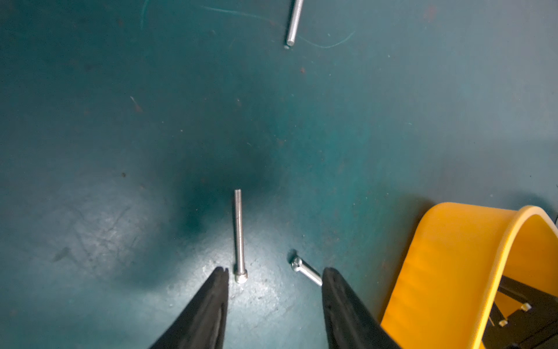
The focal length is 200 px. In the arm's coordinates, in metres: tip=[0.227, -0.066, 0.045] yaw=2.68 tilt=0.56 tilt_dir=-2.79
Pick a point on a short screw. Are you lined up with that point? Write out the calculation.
Short screw: at (305, 270)
Spot straight below the gripper: (255, 248)
Offset right in the picture: about 0.038 m
Offset up in the picture: about -0.022 m
Picture right, in the arm's axes = (cos(yaw), sin(yaw)) = (cos(2.68), sin(2.68)) = (-0.895, 0.445)
Picture up, in the arm's axes = (-sin(yaw), cos(yaw)) = (-0.445, -0.895)
Move = offset right * picture right + offset up * picture up = 0.038 * (-0.895, 0.445) + (-0.022) * (-0.445, -0.895) = (-0.024, 0.037) m
Goal = tip + move = (0.227, -0.066) + (-0.024, 0.037) = (0.203, -0.029) m
Length of the move = sqrt((-0.024)^2 + 0.037^2) = 0.044 m
Lined up (within 0.02 m)? 0.044 >= 0.02, so no
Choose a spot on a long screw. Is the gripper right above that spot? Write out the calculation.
Long screw: at (239, 235)
Spot straight below the gripper: (255, 248)
Offset right in the picture: about -0.009 m
Offset up in the picture: about 0.010 m
Picture right, in the arm's axes = (cos(yaw), sin(yaw)) = (cos(2.68), sin(2.68)) = (-0.895, 0.445)
Picture up, in the arm's axes = (-sin(yaw), cos(yaw)) = (-0.445, -0.895)
Move = offset right * picture right + offset up * picture up = -0.009 * (-0.895, 0.445) + 0.010 * (-0.445, -0.895) = (0.004, -0.013) m
Goal = tip + move = (0.227, -0.066) + (0.004, -0.013) = (0.231, -0.079) m
Length of the move = sqrt(0.004^2 + (-0.013)^2) = 0.014 m
Lined up (within 0.02 m)? 0.014 < 0.02, so yes
